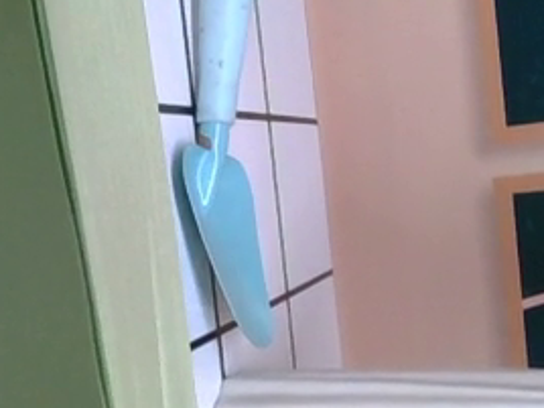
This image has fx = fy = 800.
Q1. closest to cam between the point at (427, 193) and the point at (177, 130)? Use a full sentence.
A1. Checking the point at (427, 193) against the point at (177, 130), the one with less depth is the point at (177, 130).

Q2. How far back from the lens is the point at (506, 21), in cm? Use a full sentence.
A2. Along the camera's viewing axis, the point at (506, 21) is 54.6 cm out.

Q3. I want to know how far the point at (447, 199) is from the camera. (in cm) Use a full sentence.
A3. From where the picture was taken, the point at (447, 199) is about 56.1 cm away.

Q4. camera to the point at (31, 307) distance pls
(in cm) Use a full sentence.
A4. The distance between the lens and the point at (31, 307) is 11.3 cm.

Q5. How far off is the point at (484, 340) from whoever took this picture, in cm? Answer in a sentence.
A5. The camera's distance to the point at (484, 340) comes out to 56.0 cm.

